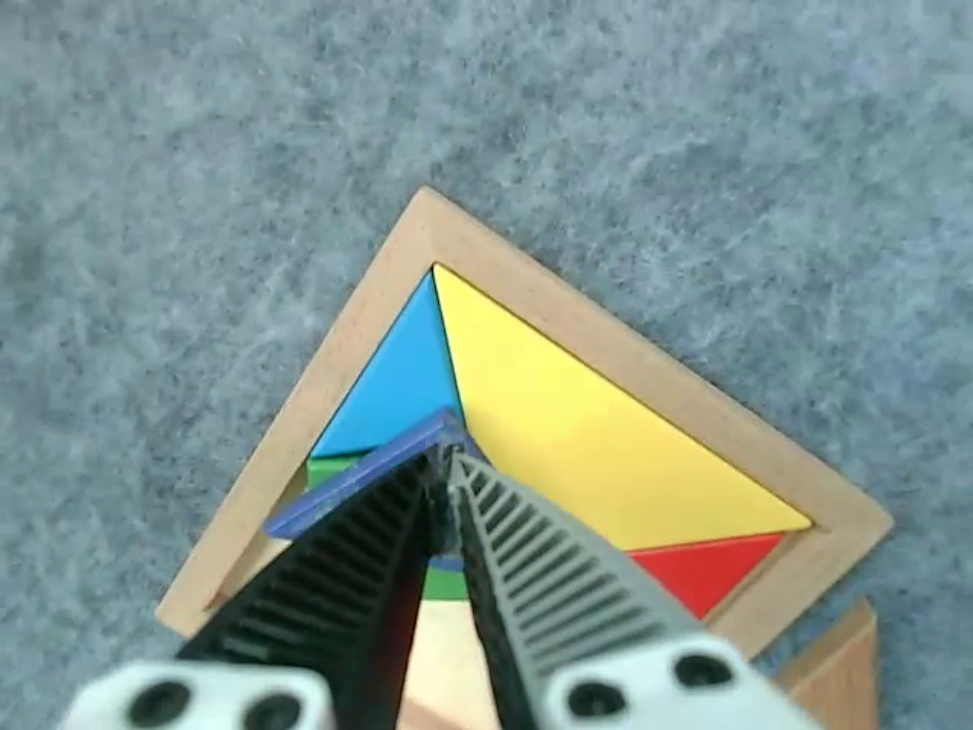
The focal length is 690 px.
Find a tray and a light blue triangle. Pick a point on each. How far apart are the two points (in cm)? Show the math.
Tray: at (382, 274), depth ≈ 13.3 cm
Light blue triangle: at (399, 382), depth ≈ 14.0 cm
Difference across the image ≈ 2.1 cm
Depth difference = 14.0 - 13.3 = 0.7 cm
Distance = √(difference across the image² + depth difference²) = √(2.1² + 0.7²) = 2.2 cm
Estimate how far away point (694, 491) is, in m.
0.144
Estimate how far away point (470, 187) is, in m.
0.135
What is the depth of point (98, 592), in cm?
17.3
